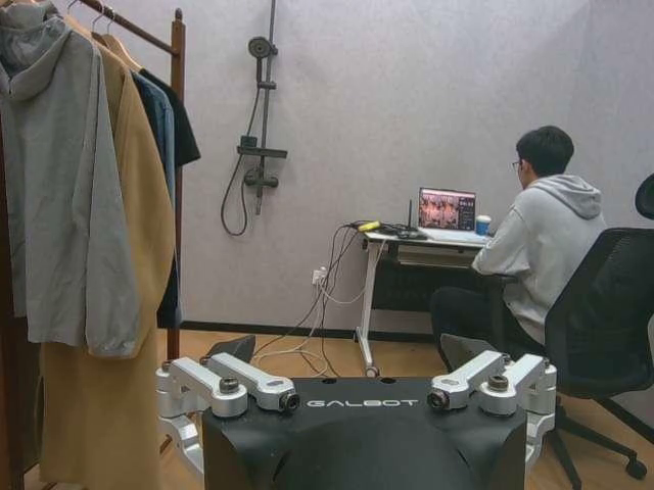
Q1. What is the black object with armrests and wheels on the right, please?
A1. It is an office chair.

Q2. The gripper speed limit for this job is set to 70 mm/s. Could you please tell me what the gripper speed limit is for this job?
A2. 70 mm/s

Q3. Give the depth of the point at (x=580, y=471) relative to the camera. In m, please.
A3. 1.51 meters.

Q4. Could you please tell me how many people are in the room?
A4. Just one person

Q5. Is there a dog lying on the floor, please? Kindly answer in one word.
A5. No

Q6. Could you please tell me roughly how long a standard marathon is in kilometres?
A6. About 42 kilometres

